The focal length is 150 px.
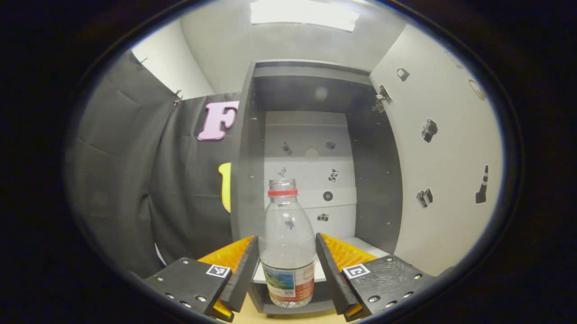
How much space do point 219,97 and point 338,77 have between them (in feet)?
3.050

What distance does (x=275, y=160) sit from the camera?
0.567m

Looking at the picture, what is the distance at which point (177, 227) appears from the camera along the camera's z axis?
58.3 centimetres

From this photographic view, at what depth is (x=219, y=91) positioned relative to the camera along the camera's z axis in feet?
7.247

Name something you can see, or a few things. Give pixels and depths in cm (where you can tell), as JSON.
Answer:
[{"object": "pale cabinet door", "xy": [441, 153]}, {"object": "clear plastic bottle", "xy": [287, 243]}, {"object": "dark open cabinet", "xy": [311, 148], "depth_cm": 58.1}]

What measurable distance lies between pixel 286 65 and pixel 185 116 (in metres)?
0.891

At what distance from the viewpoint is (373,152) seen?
41.2cm

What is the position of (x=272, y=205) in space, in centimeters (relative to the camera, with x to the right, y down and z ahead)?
(-1.5, 4.6, 13.0)

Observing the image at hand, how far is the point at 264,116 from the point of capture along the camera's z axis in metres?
0.565

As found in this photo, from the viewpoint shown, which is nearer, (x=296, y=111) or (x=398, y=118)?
(x=398, y=118)

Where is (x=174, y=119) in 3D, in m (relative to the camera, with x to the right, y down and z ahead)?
(-0.864, -0.386, 0.796)

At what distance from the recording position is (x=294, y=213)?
0.408 ft

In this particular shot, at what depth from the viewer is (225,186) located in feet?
2.245

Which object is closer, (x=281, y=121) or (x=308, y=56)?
(x=281, y=121)

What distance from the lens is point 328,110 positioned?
59.8cm

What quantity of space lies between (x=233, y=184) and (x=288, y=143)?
15.36 inches

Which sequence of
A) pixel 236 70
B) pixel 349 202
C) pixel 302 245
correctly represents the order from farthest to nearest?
1. pixel 236 70
2. pixel 349 202
3. pixel 302 245

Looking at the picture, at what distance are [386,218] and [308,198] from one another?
29.8cm
